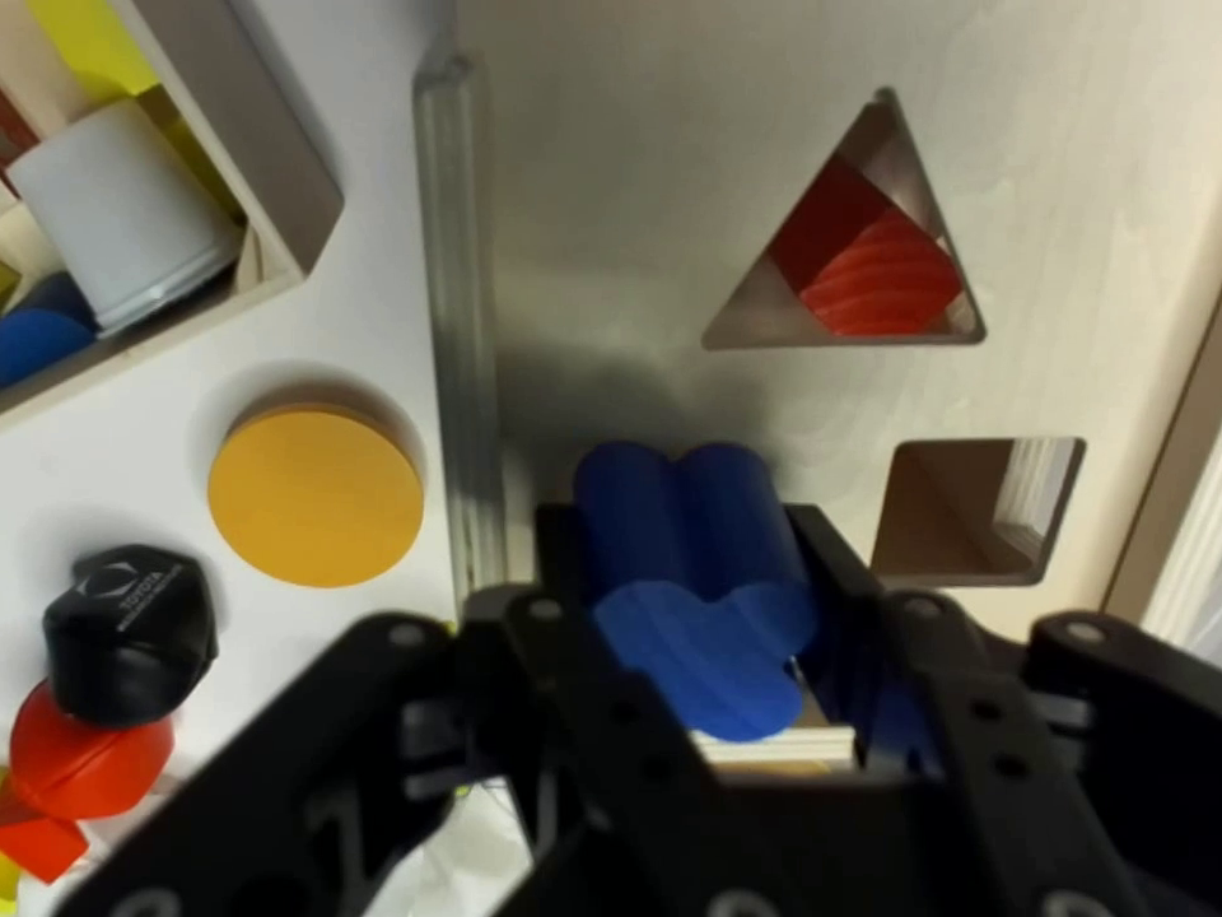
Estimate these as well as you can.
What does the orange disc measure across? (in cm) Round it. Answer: 7 cm
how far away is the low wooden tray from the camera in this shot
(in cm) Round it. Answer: 22 cm
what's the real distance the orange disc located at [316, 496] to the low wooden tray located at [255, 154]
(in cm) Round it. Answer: 12 cm
